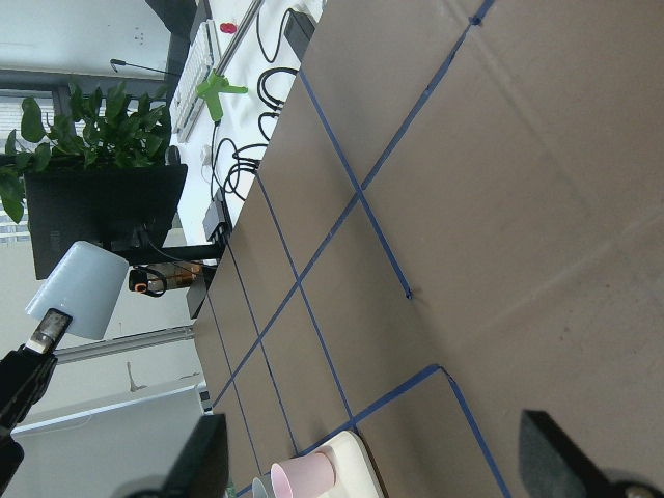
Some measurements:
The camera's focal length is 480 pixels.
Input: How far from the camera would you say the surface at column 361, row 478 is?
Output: From the lens, the surface at column 361, row 478 is about 0.706 m away.
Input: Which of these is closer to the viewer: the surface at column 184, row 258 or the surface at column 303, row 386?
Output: Between the surface at column 184, row 258 and the surface at column 303, row 386, the one that comes first in depth is the surface at column 303, row 386.
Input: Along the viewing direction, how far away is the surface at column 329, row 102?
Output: The surface at column 329, row 102 sits 0.675 m from the camera.
